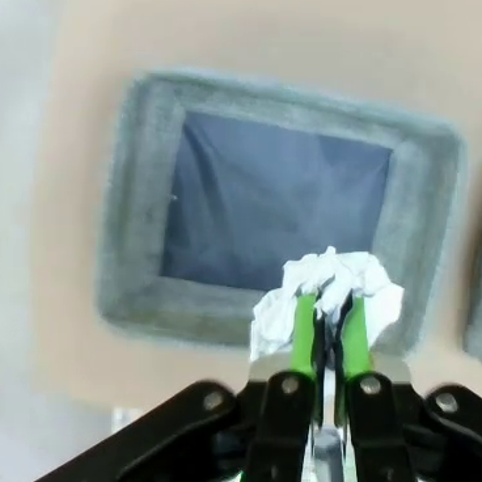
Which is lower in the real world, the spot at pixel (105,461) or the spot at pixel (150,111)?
The spot at pixel (150,111)

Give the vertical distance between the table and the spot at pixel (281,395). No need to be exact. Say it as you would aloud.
Thirty-six centimetres

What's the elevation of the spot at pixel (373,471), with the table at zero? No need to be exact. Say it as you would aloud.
Thirty-eight centimetres

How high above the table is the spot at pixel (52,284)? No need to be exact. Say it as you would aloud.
Zero centimetres

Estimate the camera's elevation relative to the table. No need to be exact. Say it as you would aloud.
Forty-five centimetres

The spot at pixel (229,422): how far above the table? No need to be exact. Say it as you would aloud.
Thirty-six centimetres

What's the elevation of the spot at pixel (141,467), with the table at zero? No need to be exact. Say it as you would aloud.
Thirty-seven centimetres

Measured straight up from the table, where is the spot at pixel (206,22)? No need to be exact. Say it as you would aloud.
Zero centimetres

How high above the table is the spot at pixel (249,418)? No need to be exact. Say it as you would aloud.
Thirty-five centimetres

